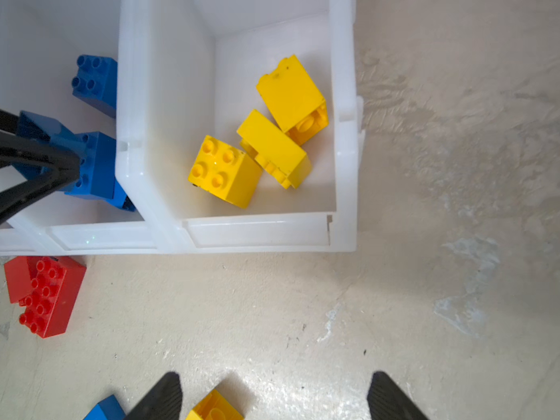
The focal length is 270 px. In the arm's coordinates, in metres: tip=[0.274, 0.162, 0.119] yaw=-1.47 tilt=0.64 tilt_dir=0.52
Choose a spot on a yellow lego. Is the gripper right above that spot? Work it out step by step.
Yellow lego: pixel (291, 95)
Spot straight below the gripper: (314, 328)
Gap right in the picture ~ -0.006 m
Gap up in the picture ~ 0.142 m
Picture right, in the arm's axes = (cos(yaw), sin(yaw)) = (cos(-1.47), sin(-1.47)) = (0.101, -0.995)
Picture up, in the arm's axes = (-sin(yaw), cos(yaw)) = (0.995, 0.101)
Move = gap right * picture right + gap up * picture up = -0.006 * (0.101, -0.995) + 0.142 * (0.995, 0.101) = (0.141, 0.020) m
Goal = tip + move = (0.274, 0.162) + (0.141, 0.020) = (0.415, 0.182) m
Distance to move = sqrt(0.141**2 + 0.020**2) = 0.142 m
Lined up (within 0.02 m)? 0.142 >= 0.02, so no
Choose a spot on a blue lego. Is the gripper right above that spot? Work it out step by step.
Blue lego: pixel (104, 416)
Spot straight below the gripper: (314, 328)
Gap right in the picture ~ -0.171 m
Gap up in the picture ~ -0.073 m
Picture right, in the arm's axes = (cos(yaw), sin(yaw)) = (cos(-1.47), sin(-1.47)) = (0.101, -0.995)
Picture up, in the arm's axes = (-sin(yaw), cos(yaw)) = (0.995, 0.101)
Move = gap right * picture right + gap up * picture up = -0.171 * (0.101, -0.995) + (-0.073) * (0.995, 0.101) = (-0.090, 0.163) m
Goal = tip + move = (0.274, 0.162) + (-0.090, 0.163) = (0.184, 0.325) m
Distance to move = sqrt((-0.090)**2 + 0.163**2) = 0.186 m
Lined up (within 0.02 m)? 0.186 >= 0.02, so no
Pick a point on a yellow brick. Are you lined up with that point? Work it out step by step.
Yellow brick: pixel (224, 171)
Spot straight below the gripper: (314, 328)
Gap right in the picture ~ -0.049 m
Gap up in the picture ~ 0.097 m
Picture right, in the arm's axes = (cos(yaw), sin(yaw)) = (cos(-1.47), sin(-1.47)) = (0.101, -0.995)
Picture up, in the arm's axes = (-sin(yaw), cos(yaw)) = (0.995, 0.101)
Move = gap right * picture right + gap up * picture up = -0.049 * (0.101, -0.995) + 0.097 * (0.995, 0.101) = (0.092, 0.059) m
Goal = tip + move = (0.274, 0.162) + (0.092, 0.059) = (0.366, 0.221) m
Distance to move = sqrt(0.092**2 + 0.059**2) = 0.109 m
Lined up (within 0.02 m)? 0.109 >= 0.02, so no
